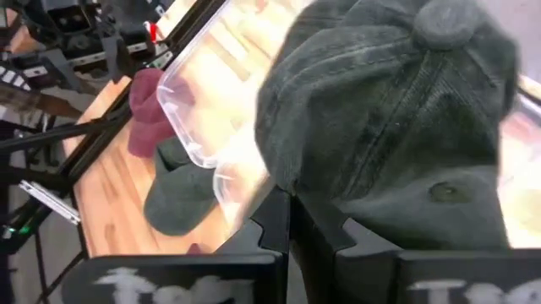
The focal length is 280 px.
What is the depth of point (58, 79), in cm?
39.3
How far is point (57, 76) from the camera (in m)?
0.391
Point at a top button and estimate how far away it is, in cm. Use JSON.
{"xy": [448, 18], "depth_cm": 10.1}
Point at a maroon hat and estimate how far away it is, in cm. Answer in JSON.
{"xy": [153, 130], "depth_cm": 56.2}
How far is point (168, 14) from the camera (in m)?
0.699
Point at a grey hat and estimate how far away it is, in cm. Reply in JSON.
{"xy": [387, 91], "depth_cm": 10.5}
